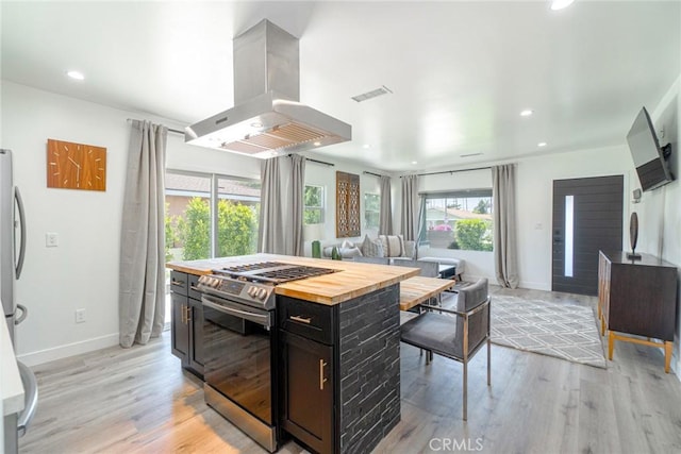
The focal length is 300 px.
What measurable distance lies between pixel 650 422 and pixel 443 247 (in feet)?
16.6

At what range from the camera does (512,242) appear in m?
5.77

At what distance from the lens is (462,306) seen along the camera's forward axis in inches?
76.3

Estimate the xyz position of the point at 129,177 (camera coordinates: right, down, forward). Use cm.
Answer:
(-225, -53, 322)

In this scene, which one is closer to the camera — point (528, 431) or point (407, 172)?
point (528, 431)

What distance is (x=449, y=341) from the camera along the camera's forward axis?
204cm

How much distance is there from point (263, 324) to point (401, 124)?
9.97 ft

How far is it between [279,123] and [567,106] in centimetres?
320

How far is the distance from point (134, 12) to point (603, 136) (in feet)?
18.4

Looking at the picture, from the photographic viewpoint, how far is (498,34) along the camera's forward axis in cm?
197

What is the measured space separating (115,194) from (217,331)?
7.28ft

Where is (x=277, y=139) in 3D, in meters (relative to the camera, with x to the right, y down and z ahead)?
(-0.44, -0.61, 2.12)

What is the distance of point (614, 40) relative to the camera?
2.04 meters

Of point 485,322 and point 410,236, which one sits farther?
point 410,236

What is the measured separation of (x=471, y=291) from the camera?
201 cm

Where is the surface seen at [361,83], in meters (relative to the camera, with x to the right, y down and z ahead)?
(0.18, -1.26, 2.66)

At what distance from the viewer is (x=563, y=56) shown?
7.35 feet

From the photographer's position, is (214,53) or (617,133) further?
(617,133)

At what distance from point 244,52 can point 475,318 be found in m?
2.36

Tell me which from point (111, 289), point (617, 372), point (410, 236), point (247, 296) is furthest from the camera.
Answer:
point (410, 236)

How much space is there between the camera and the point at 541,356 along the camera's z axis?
2.92 meters

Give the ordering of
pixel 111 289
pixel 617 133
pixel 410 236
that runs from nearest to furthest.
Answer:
pixel 111 289 < pixel 617 133 < pixel 410 236

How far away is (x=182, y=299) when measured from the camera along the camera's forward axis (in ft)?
8.23
